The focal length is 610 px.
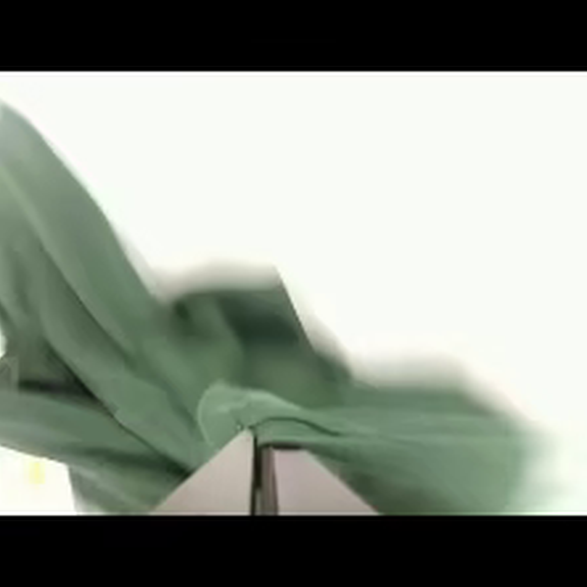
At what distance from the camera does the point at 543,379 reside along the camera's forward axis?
285 mm

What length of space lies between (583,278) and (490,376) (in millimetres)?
62

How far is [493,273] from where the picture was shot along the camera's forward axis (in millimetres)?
292

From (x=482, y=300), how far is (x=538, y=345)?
0.032m

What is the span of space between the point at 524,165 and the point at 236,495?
0.202 m

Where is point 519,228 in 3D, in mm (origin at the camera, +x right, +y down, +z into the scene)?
(101, -29, 281)

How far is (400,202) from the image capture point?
0.316 m

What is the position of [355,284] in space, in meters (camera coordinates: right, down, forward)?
(0.034, -0.005, 0.339)

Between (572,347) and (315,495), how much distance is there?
0.600 feet

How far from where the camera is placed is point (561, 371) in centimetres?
28.0

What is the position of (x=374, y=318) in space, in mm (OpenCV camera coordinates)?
(44, 14, 335)

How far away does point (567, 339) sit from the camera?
0.277 m

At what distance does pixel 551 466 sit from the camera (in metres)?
0.283

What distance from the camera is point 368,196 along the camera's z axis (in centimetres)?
32.7

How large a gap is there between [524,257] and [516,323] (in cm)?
3.1

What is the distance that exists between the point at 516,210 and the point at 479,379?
0.083 metres

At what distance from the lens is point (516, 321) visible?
28.9 cm

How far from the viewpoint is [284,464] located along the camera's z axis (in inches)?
6.28
